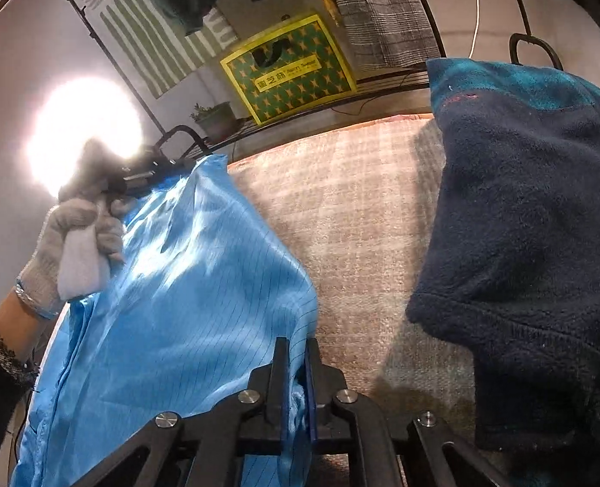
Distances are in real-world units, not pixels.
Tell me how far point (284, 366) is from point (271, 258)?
0.251 ft

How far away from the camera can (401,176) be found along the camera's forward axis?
19.7 centimetres

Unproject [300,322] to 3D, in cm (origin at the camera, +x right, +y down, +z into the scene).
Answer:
(0.1, 3.7, 12.1)

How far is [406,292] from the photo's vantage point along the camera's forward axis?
129 mm

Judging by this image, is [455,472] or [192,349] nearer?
[455,472]

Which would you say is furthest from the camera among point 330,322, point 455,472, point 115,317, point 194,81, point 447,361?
point 194,81

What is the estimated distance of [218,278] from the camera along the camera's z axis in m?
0.173

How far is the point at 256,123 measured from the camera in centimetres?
86.3

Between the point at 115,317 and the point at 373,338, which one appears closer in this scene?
the point at 373,338

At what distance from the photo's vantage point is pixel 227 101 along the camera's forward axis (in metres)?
0.872

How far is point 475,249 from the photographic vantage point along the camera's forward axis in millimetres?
85

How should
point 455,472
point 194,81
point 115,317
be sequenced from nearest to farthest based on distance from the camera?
point 455,472, point 115,317, point 194,81

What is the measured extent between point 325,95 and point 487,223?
75.3 cm

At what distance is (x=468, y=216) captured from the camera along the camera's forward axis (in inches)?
3.71

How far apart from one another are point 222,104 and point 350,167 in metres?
0.875

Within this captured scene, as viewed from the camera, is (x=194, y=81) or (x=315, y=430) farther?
(x=194, y=81)

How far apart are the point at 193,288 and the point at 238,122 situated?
0.937 m

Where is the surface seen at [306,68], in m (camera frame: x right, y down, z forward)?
(0.021, -0.512, 0.647)

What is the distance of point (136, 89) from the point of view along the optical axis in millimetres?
816

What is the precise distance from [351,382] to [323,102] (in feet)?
2.568

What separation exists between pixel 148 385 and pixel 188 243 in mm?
133

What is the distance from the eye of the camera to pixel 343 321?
0.133m

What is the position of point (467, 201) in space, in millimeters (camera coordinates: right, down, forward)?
(72, -20, 98)
